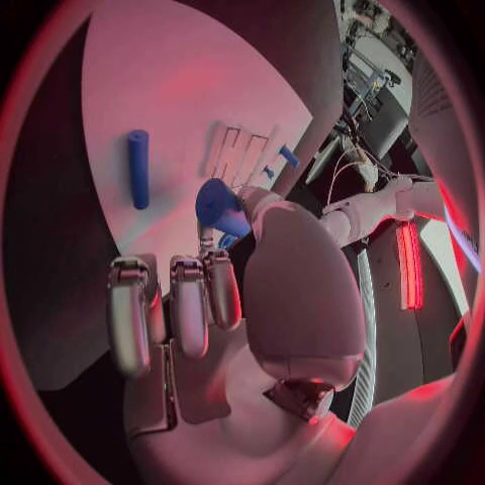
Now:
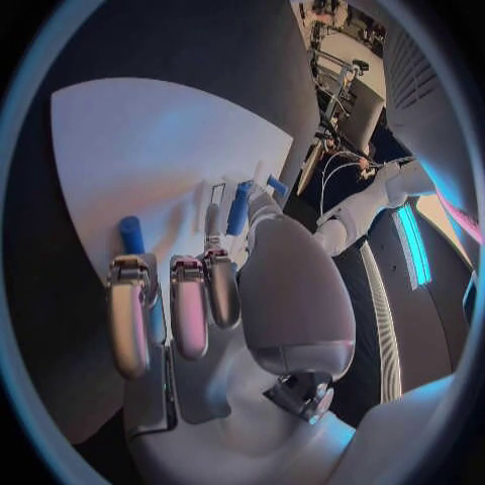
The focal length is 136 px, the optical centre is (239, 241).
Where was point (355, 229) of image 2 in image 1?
[359, 228]
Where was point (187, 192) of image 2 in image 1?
[202, 126]
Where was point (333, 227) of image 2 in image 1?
[339, 219]
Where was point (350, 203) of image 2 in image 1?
[358, 201]
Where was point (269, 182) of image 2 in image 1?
[282, 151]
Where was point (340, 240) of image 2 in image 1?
[342, 234]
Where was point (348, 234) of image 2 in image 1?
[351, 231]
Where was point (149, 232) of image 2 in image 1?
[157, 155]
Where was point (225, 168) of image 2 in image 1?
[243, 116]
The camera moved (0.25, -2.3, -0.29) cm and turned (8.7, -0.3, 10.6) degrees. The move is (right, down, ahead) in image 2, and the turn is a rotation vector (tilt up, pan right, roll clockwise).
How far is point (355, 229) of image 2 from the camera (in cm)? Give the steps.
Same point in image 1: (359, 228)
Lens distortion: too large to triangulate
Depth by eye ≈ 30.5 cm
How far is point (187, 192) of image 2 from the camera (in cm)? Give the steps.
Same point in image 1: (202, 126)
Lens distortion: too large to triangulate
Depth by eye ≈ 11.7 cm
